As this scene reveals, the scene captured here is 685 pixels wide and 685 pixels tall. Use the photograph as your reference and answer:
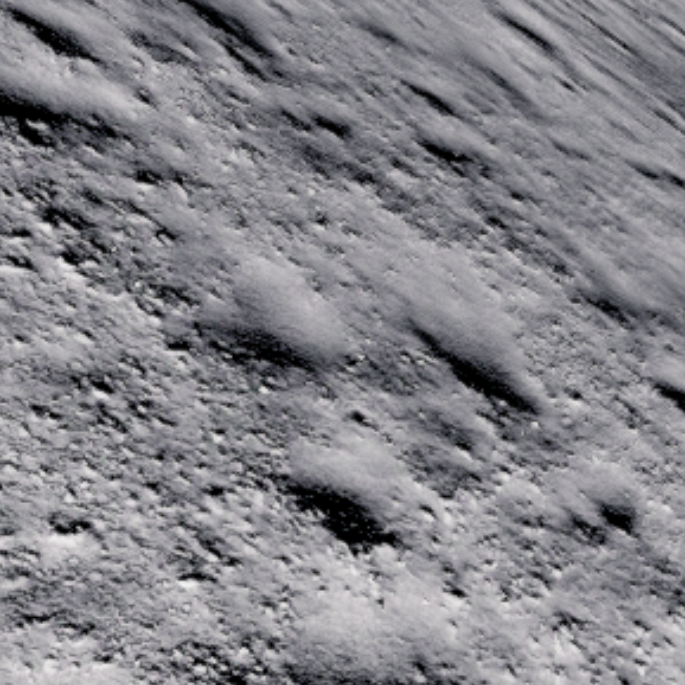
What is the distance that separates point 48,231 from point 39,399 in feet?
4.01

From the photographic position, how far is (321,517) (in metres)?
3.94

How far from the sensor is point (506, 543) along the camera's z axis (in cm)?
449

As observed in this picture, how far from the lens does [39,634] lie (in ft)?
9.38

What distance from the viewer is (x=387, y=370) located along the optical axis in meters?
5.07

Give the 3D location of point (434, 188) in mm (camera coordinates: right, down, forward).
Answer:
(834, -1327, 7239)

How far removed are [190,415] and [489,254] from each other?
3.72 m

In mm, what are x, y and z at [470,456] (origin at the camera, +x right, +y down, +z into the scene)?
(833, 761, 4892)

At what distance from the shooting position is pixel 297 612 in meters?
3.47

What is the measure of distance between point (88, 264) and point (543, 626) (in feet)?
10.9

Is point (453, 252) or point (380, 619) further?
point (453, 252)

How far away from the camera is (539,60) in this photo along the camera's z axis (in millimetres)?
11701

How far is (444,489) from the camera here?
4555mm

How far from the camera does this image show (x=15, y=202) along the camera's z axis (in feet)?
14.7

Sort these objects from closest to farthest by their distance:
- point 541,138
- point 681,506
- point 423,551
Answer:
point 423,551
point 681,506
point 541,138

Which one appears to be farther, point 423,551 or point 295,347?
point 295,347

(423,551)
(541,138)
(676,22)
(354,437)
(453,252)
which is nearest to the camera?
(423,551)

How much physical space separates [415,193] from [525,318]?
4.93 feet

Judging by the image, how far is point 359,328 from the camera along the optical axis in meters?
5.24

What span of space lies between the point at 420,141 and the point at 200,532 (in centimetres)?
529

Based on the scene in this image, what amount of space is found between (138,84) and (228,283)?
6.56ft

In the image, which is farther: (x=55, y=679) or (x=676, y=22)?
(x=676, y=22)

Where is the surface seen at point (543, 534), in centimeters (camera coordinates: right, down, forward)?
(129, 124, 472)
